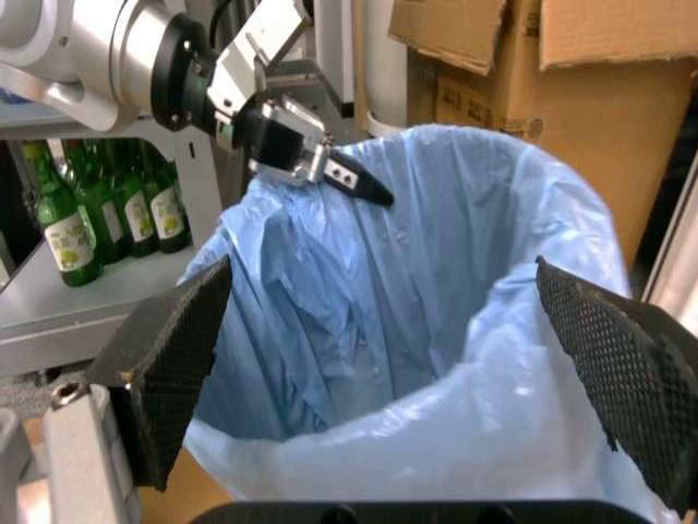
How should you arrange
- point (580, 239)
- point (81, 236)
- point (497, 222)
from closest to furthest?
point (580, 239) < point (497, 222) < point (81, 236)

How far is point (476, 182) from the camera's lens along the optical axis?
0.26m

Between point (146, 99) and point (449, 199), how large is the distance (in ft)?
0.79

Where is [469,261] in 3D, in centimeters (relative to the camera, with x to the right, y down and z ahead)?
(10.1, -0.3, 29.0)

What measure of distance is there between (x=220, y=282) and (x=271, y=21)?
20.2cm

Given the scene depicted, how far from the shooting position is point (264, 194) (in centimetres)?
28.5

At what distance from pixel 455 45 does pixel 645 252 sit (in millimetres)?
519

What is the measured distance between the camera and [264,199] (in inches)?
11.14

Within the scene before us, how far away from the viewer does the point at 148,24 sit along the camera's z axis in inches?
9.97

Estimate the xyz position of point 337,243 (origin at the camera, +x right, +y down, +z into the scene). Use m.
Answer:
(-0.007, -0.014, 0.306)

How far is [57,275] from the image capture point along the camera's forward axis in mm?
789

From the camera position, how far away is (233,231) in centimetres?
26.1

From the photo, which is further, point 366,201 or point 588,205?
point 366,201

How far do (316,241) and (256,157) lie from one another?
6.9 centimetres

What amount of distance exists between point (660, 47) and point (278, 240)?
23.61 inches

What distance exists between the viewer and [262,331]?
269 mm

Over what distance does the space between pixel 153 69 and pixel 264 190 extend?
102 mm

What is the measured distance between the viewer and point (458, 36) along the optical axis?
0.64 metres

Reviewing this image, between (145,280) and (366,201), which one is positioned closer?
(366,201)

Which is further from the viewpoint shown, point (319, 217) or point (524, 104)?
point (524, 104)

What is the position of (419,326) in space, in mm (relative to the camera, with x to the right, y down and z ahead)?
(69, 43, 333)

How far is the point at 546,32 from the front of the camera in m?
0.49

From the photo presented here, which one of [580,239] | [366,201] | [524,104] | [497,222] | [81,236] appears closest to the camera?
[580,239]
